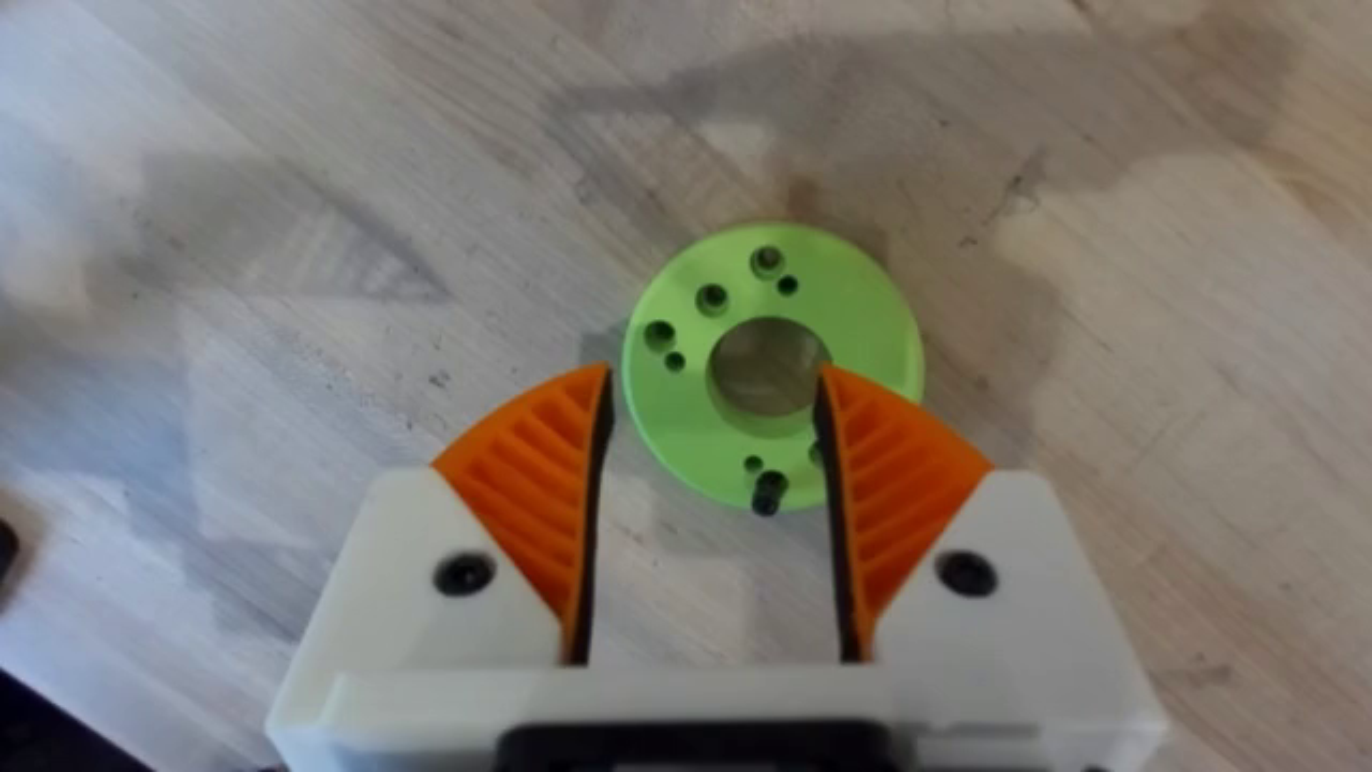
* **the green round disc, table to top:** 21mm.
